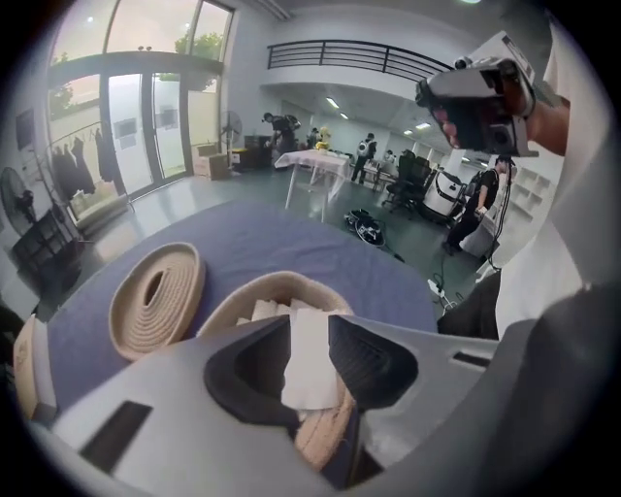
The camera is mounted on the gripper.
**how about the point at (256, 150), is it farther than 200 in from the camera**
No

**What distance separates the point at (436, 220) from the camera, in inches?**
The camera is 101.7 in from the point at (436, 220).

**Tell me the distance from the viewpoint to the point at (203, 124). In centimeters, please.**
Roughly 239.2 cm.

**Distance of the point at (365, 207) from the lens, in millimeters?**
Around 2491 mm.

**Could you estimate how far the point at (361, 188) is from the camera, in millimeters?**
Roughly 3373 mm from the viewpoint.

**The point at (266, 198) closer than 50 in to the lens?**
No

